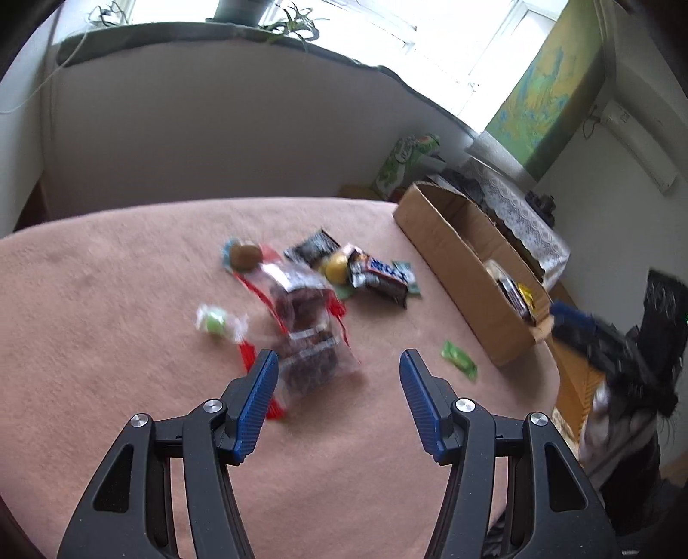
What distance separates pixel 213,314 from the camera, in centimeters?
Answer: 16.8 cm
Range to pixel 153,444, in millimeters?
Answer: 55 mm
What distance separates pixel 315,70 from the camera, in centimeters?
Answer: 50.2 cm
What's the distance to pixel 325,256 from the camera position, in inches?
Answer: 9.8 in
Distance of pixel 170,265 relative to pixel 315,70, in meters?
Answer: 0.623 m
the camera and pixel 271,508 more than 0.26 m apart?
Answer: no
